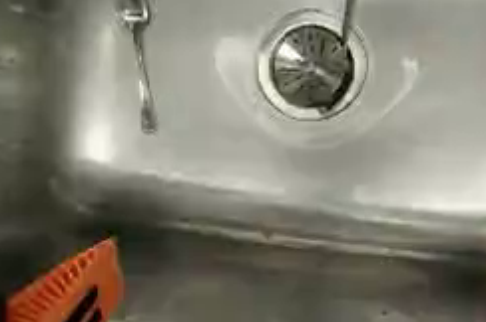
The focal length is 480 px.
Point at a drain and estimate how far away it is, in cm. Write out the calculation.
Location: (309, 72)
Endpoints: (312, 10), (312, 118)
Apparent size = 118 - 10 = 108 px
Actual size ~ 10.8 cm
Distance from the camera = focal length * actual size / apparent size = 480 * 10.8 / 108 = 48.0 cm
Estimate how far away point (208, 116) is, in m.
0.49
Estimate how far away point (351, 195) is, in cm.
47.7
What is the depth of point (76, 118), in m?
0.48
